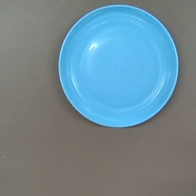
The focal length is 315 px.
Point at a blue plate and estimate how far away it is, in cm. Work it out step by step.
Pixel: (119, 66)
Edges: (118, 5), (118, 127)
Size in the image = 127 - 5 = 122 px
Real size: about 20.2 cm
Distance = focal length * real size / size in the image = 315 * 20.2 / 122 = 52.2 cm
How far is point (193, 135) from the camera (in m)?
0.57
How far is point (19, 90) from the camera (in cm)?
55.7
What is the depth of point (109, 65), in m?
0.54
